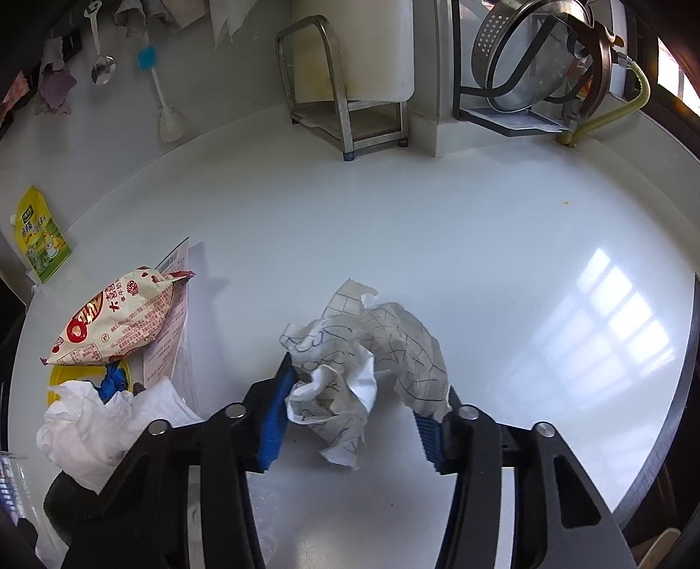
> What distance is pixel (176, 164) from the camera at in cm?
33.3cm
> Of pixel (541, 216) and pixel (335, 498), which lies nearer to the camera?
Pixel (335, 498)
> Can you tell me whether pixel (267, 425) or pixel (225, 156) is closer to the camera?
Pixel (267, 425)
> Could you estimate how far pixel (497, 389) is from the camera in cm?
11.4cm
> How far away does pixel (362, 307) sit from the point where this was shot in cm?
11.1cm
> Pixel (541, 216) is how far from pixel (497, 389) in cm?
16.5cm
